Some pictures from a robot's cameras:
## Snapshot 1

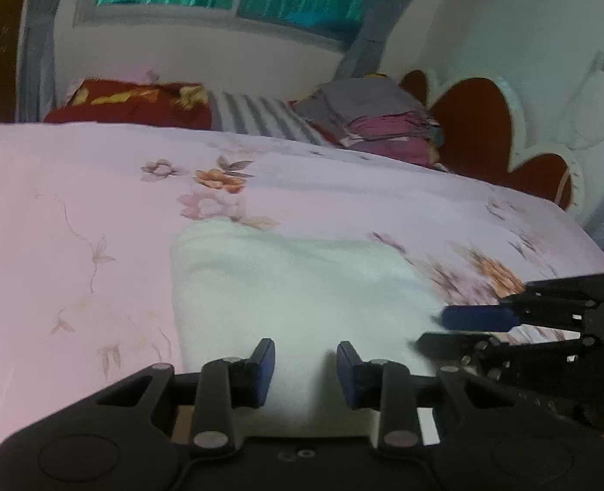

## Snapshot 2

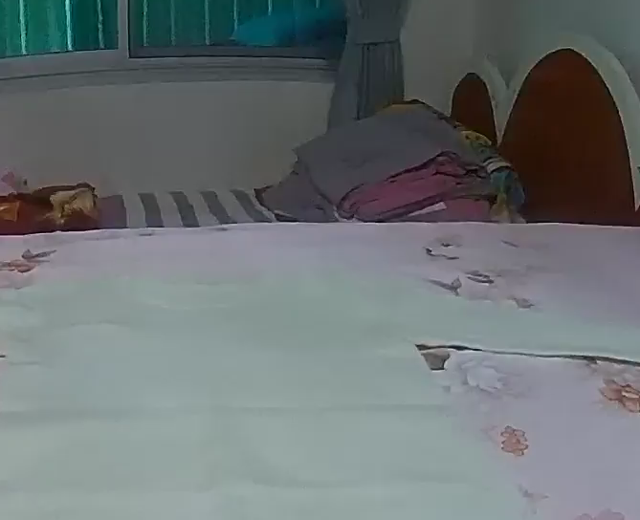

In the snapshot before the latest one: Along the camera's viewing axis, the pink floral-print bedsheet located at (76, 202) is 0.24 metres out.
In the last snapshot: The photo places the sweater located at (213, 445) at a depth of 0.48 metres.
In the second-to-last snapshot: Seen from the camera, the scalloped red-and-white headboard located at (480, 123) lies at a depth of 1.34 metres.
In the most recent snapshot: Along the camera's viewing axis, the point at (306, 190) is 2.14 metres out.
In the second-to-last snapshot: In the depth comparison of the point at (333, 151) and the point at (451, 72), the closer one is the point at (333, 151).
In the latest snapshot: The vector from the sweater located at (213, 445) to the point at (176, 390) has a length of 0.08 metres.
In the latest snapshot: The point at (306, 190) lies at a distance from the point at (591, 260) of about 1.24 metres.
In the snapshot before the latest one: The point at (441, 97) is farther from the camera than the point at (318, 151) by 1.04 metres.
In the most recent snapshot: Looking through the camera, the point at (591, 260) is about 1.00 metres away.
